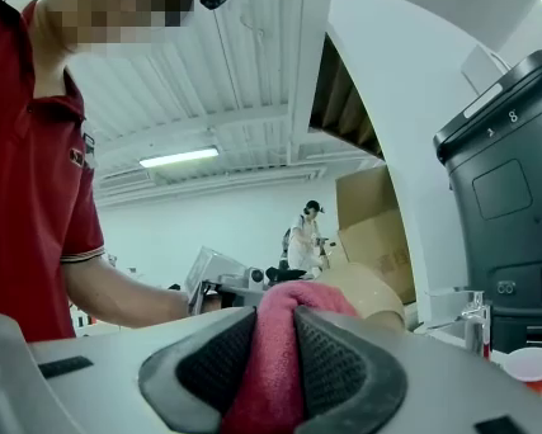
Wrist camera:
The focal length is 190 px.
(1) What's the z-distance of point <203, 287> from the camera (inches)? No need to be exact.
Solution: Its depth is about 8 inches.
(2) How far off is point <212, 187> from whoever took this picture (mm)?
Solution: About 3819 millimeters.
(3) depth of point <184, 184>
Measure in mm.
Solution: Roughly 3683 millimeters from the viewpoint.
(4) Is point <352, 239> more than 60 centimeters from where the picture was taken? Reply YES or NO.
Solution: YES.
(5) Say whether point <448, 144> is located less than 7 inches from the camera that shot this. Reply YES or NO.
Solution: NO.
